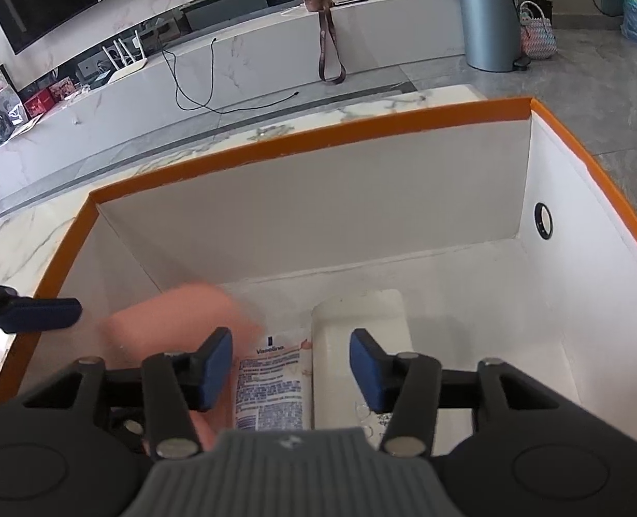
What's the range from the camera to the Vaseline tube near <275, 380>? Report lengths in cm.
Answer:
The camera sees the Vaseline tube near <275, 380> at a depth of 22.2 centimeters.
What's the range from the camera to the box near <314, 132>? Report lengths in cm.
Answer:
The camera sees the box near <314, 132> at a depth of 20.7 centimeters.
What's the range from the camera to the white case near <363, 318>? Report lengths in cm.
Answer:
The camera sees the white case near <363, 318> at a depth of 22.2 centimeters.
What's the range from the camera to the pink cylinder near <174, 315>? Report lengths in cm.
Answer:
The camera sees the pink cylinder near <174, 315> at a depth of 21.5 centimeters.
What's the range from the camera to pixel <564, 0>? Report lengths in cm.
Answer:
The camera sees pixel <564, 0> at a depth of 141.6 centimeters.
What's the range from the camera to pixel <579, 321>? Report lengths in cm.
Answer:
The camera sees pixel <579, 321> at a depth of 18.3 centimeters.
